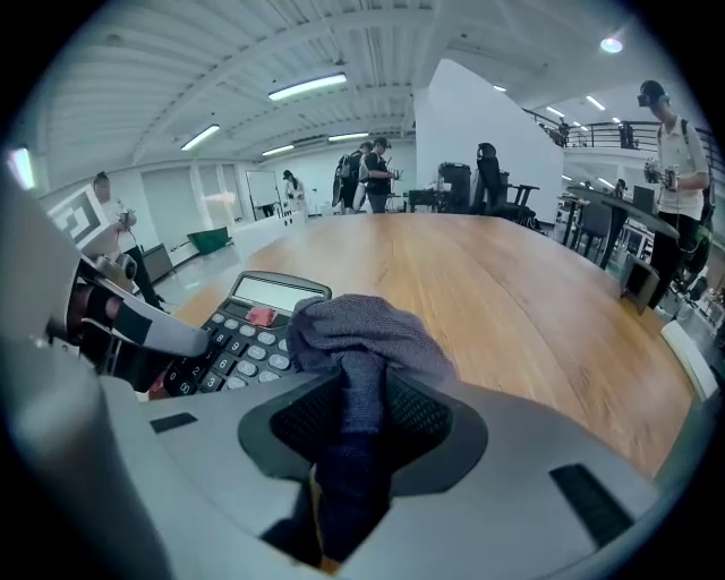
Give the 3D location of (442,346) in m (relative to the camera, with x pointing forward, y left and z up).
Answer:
(0.137, -0.070, -0.052)

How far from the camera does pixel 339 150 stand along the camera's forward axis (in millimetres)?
4584

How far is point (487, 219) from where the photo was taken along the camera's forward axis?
2.180 ft

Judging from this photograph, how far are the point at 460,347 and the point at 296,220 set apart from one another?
11.968 ft

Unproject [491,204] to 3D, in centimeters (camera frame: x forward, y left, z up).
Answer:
(145.5, -136.2, 86.9)

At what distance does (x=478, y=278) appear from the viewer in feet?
0.757

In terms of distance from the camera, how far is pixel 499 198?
138.0 centimetres

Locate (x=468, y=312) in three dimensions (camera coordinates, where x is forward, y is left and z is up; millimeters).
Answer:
(171, -117, -28)

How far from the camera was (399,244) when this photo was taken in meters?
0.381

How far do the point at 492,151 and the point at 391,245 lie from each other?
1.934 metres

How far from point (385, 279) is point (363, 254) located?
0.109 m

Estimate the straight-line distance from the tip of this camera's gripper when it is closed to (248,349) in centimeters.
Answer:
9.7

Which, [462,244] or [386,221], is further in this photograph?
[386,221]

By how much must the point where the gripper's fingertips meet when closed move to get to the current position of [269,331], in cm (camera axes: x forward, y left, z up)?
(4.3, 8.2, 1.0)

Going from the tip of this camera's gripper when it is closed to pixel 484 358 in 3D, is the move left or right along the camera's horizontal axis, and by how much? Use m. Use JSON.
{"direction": "right", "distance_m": 0.109}

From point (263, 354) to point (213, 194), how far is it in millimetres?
6682

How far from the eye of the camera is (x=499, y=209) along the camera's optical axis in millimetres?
1411

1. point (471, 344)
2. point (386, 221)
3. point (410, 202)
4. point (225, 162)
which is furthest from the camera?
point (225, 162)

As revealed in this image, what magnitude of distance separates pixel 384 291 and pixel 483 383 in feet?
0.477

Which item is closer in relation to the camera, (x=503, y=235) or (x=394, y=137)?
(x=503, y=235)

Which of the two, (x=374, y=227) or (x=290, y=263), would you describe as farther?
(x=374, y=227)

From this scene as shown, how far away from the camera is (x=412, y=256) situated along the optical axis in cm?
31.2

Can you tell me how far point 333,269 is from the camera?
11.23 inches

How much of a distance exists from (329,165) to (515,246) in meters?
6.094

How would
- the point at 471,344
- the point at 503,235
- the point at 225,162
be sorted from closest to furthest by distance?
the point at 471,344
the point at 503,235
the point at 225,162

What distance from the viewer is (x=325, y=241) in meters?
0.436
